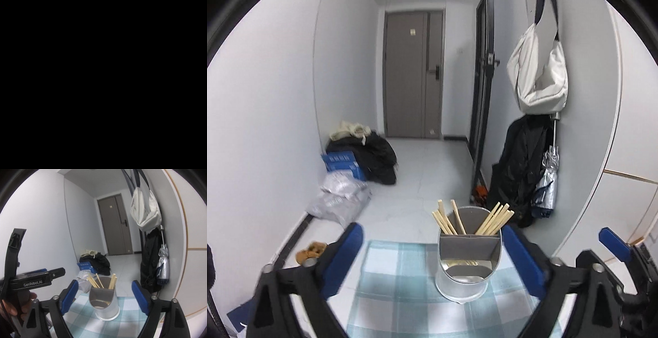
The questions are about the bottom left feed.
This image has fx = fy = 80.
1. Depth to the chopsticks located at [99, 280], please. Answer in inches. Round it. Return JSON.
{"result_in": 13}
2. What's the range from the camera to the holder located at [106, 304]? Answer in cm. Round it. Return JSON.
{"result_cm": 26}
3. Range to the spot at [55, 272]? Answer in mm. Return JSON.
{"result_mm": 134}
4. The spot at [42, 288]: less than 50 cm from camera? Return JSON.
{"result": false}
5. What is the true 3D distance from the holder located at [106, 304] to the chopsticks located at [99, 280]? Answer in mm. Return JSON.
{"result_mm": 107}
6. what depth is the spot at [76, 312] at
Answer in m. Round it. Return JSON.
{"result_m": 0.34}
